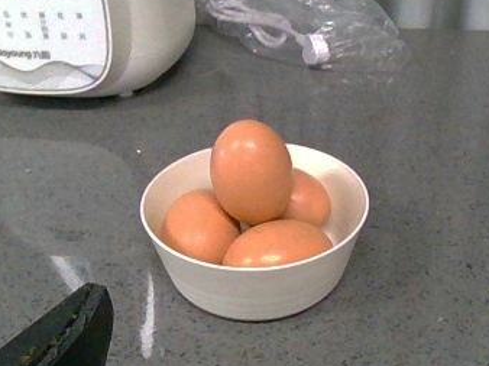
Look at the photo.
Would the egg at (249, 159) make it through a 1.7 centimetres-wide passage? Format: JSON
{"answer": false}
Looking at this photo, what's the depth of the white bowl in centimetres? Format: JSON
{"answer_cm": 27.1}
